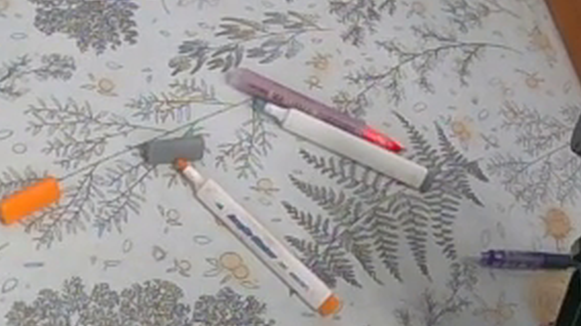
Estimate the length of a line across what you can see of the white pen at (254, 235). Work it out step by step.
Real span ≈ 11.2 cm
Edges: (176, 162), (334, 311)
Span in pixels = √((334 − 176)² + (311 − 162)²) = 217 px
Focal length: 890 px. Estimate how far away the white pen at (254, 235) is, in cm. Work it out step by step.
Distance = focal length × real span ÷ span in pixels = 890 × 11.2 ÷ 217 = 45.9 cm
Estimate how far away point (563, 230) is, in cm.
53.6
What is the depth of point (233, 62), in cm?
50.6
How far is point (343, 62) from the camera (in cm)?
53.4
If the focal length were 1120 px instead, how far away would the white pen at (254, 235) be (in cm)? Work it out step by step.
Distance = focal length × real span ÷ span in pixels = 1120 × 11.2 ÷ 217 = 57.8 cm
